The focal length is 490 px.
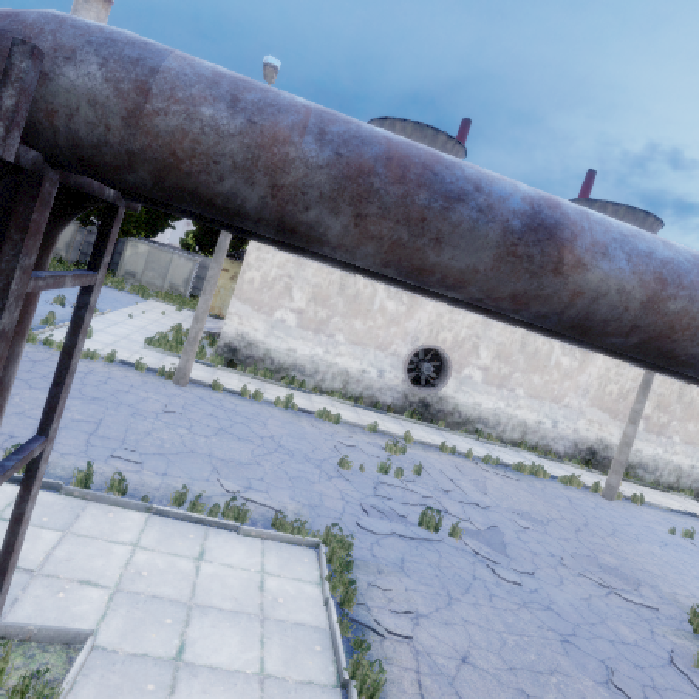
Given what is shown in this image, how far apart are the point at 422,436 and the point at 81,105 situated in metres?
19.6

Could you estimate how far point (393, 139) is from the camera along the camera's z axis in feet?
6.31

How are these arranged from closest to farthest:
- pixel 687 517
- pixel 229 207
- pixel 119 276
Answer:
pixel 229 207 < pixel 687 517 < pixel 119 276

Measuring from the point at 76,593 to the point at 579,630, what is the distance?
28.2 ft

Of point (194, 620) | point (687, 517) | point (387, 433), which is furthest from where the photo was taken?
point (687, 517)

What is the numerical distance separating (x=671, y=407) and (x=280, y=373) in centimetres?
1955

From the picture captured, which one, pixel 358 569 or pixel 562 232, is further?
pixel 358 569

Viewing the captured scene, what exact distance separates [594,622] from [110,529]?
9128mm

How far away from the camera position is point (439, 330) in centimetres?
2251

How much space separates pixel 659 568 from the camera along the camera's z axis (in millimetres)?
14399

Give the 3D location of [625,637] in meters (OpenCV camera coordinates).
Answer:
(5.25, 5.42, 10.05)

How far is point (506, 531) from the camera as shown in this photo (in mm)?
13382

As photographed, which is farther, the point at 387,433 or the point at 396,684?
the point at 387,433

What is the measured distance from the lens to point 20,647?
221 inches

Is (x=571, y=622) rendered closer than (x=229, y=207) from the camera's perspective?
No

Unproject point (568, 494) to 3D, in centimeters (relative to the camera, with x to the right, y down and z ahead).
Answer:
(809, 523, 1897)

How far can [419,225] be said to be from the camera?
192 centimetres

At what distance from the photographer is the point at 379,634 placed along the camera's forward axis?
7.66 metres

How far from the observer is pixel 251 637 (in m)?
6.84

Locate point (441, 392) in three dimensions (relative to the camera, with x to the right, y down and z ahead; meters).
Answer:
(4.21, 1.83, 23.04)

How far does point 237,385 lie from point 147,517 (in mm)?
10321

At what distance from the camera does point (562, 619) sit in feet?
32.6

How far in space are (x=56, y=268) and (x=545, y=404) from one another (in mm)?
31764
